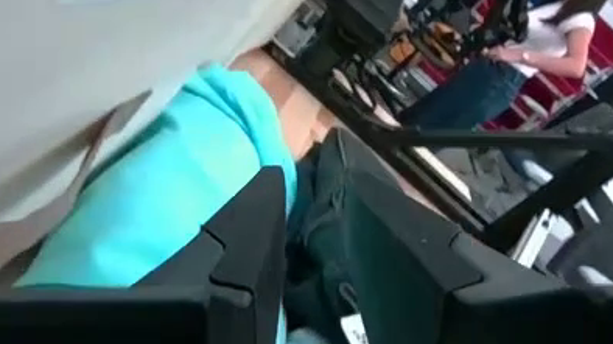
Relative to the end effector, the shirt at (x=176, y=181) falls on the left.
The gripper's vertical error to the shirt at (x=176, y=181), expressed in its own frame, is 7.7 cm down.
